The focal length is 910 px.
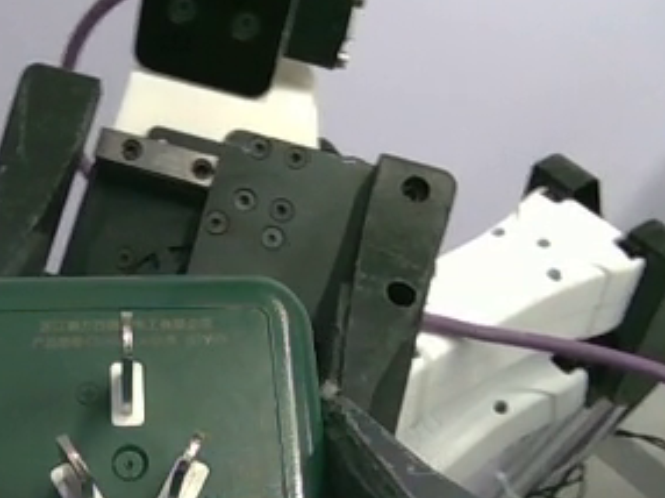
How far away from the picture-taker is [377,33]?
2.306 feet

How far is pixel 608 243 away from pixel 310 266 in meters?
0.257

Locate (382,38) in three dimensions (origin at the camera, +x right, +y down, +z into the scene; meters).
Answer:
(0.035, -0.156, 0.704)

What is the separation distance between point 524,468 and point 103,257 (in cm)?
60.8

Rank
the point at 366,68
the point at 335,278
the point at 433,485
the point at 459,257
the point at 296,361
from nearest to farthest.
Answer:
the point at 433,485
the point at 296,361
the point at 335,278
the point at 459,257
the point at 366,68

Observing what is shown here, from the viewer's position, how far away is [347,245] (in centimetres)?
23.6

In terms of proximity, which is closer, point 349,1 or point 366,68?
point 349,1

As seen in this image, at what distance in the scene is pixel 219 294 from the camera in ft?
0.424

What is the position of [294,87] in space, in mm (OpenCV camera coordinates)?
(-12, -46, 268)

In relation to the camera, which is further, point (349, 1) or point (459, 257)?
point (459, 257)

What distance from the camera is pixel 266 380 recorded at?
0.407 ft

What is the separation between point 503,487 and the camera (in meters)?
0.787

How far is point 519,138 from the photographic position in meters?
0.739

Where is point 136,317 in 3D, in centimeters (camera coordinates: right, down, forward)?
(-2.7, 1.0, 12.5)

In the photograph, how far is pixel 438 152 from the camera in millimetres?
733

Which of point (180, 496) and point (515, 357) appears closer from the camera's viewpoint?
point (180, 496)

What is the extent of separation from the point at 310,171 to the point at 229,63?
0.136 feet

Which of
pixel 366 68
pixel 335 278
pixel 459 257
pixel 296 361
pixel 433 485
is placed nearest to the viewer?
pixel 433 485

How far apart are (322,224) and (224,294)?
0.110 metres

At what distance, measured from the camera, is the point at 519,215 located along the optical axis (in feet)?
1.517

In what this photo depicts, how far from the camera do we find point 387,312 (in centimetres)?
20.6
